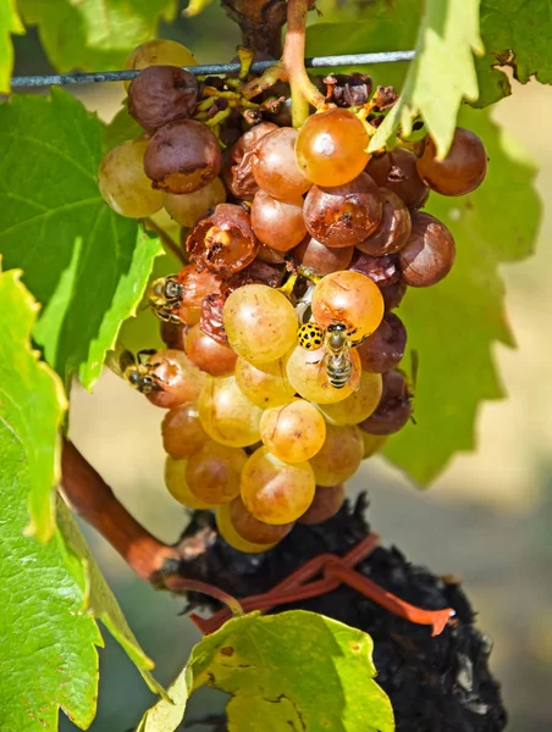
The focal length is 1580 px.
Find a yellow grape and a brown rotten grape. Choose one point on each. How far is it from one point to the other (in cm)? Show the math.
Yellow grape: pixel (259, 323), depth ≈ 30.5 cm
Brown rotten grape: pixel (244, 162), depth ≈ 31.3 cm
Offset in the image plane ≈ 3.2 cm
Depth offset = 31.3 - 30.5 = 0.8 cm
Straight-line distance = sqrt(offset in the image plane^2 + depth offset^2) = sqrt(3.2^2 + 0.8^2) = 3.3 cm
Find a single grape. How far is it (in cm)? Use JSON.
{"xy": [343, 211], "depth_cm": 29.6}
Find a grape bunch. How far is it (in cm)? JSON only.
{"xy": [279, 287], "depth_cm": 31.8}
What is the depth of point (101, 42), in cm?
40.4
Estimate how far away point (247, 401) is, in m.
0.33
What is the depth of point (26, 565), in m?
0.32
